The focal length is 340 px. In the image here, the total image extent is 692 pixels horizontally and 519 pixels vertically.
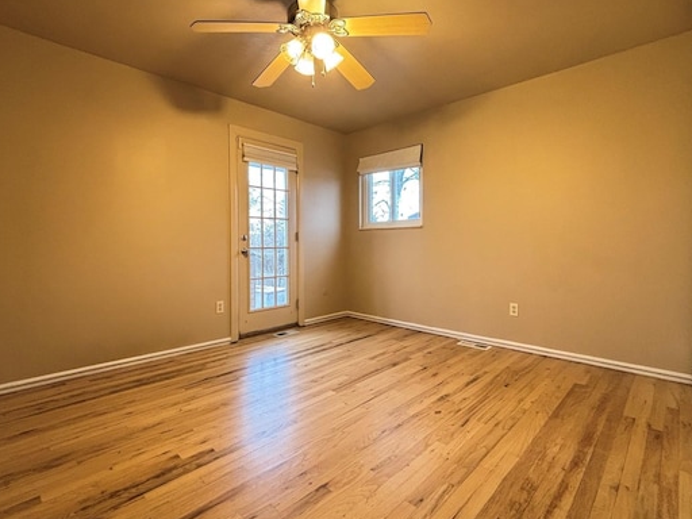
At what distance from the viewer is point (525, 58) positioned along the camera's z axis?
2668 mm

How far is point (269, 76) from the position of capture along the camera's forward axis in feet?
7.37

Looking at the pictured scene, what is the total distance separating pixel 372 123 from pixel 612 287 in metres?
2.91

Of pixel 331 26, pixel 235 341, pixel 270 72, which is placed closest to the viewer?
pixel 331 26

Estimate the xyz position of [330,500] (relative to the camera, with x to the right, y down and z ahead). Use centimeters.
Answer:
(-6, 93, 138)

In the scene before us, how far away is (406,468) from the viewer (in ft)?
5.18

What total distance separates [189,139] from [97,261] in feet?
4.28

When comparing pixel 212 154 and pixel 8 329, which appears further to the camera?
pixel 212 154

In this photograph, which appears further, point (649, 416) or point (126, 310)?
point (126, 310)

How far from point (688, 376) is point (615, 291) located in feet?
2.20

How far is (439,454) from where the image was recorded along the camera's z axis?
1.68 meters

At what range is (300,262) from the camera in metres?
4.06

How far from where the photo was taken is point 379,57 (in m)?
2.56

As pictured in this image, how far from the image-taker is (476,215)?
3421 mm

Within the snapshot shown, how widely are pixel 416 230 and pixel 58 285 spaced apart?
3275 millimetres

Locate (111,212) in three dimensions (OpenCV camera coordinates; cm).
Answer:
(-187, -38, 265)

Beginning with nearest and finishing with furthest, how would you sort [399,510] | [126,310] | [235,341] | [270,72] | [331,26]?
[399,510] → [331,26] → [270,72] → [126,310] → [235,341]

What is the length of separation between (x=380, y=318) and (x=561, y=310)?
76.6 inches

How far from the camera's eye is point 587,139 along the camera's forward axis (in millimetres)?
2790

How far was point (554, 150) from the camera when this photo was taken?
9.68 ft

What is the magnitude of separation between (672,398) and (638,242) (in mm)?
1062

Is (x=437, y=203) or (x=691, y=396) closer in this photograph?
(x=691, y=396)

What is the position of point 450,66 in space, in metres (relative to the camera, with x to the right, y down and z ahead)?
(0.85, -1.58, 2.76)
